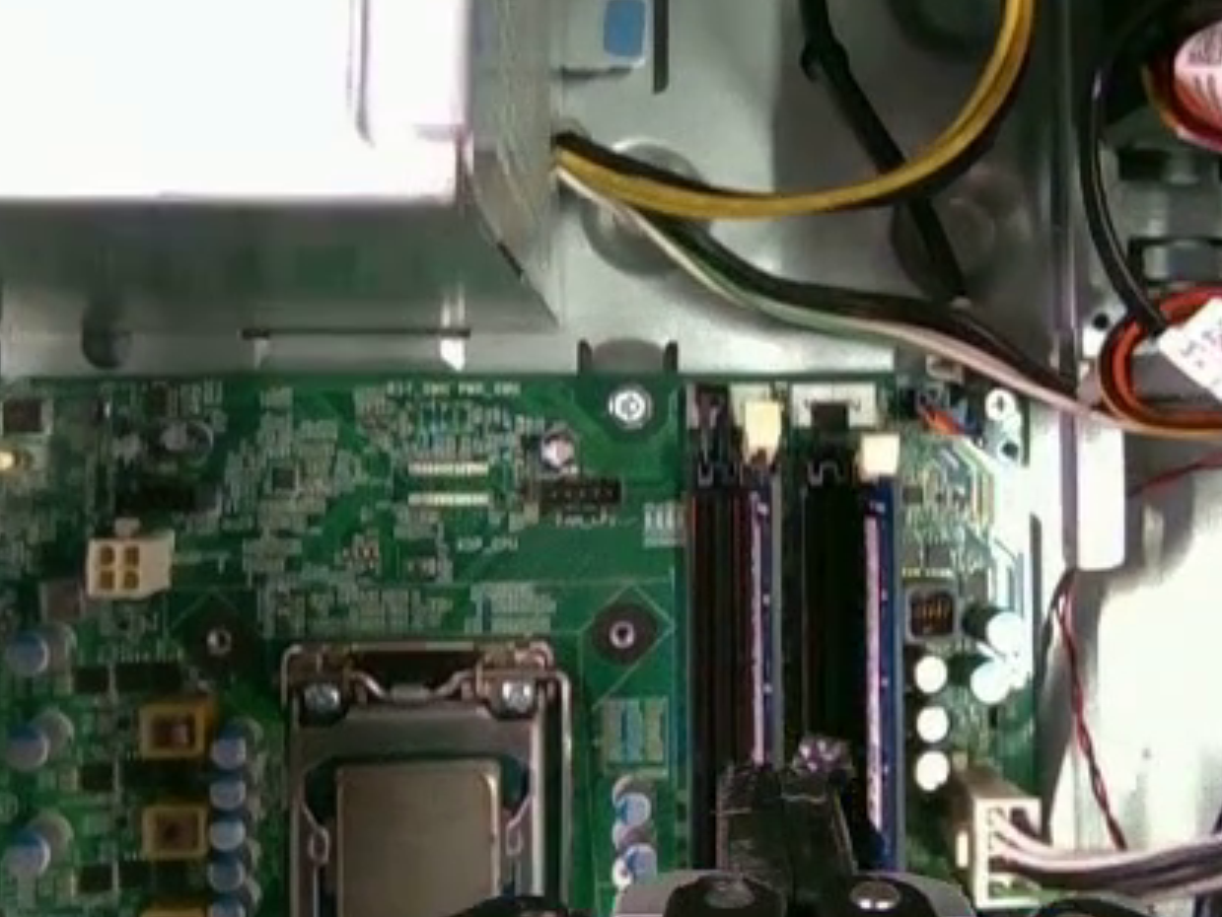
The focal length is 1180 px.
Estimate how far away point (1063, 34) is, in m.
0.244
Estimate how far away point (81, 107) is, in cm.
8.4
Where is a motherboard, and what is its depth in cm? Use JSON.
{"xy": [181, 687], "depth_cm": 21.8}
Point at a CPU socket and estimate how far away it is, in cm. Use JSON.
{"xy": [430, 746], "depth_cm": 21.7}
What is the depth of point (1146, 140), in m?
0.238
